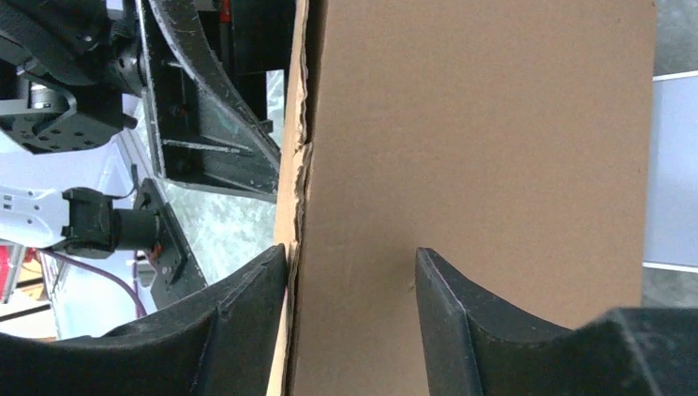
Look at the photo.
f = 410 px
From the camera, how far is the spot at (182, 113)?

212 mm

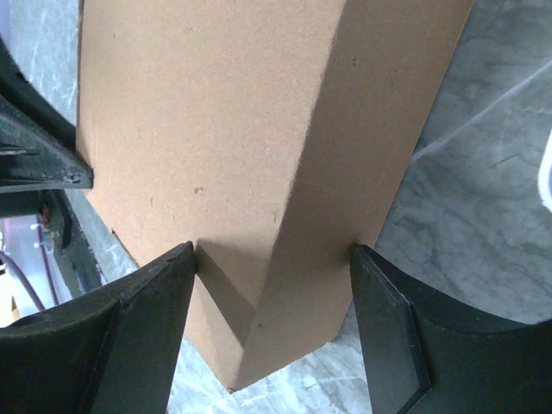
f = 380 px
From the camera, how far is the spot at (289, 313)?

143 mm

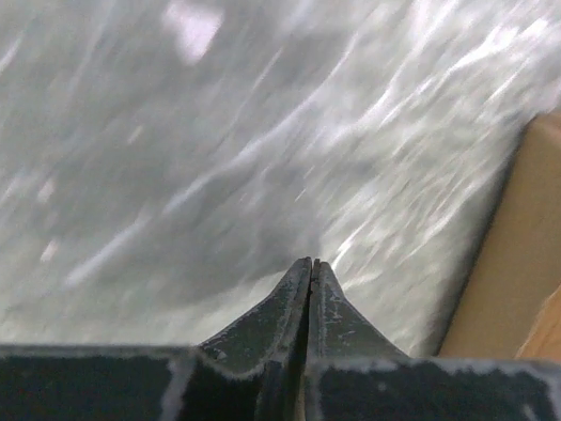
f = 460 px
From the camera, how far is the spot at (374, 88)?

133 mm

